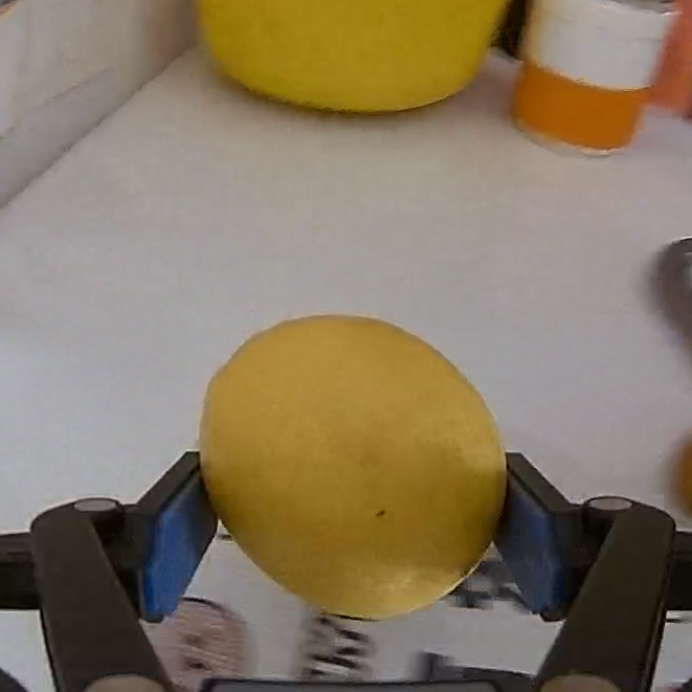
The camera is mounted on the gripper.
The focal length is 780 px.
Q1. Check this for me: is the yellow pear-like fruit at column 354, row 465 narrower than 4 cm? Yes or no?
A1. No

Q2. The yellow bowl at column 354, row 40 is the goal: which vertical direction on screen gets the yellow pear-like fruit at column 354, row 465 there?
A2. up

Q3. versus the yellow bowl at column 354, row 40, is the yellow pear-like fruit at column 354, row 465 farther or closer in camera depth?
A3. closer

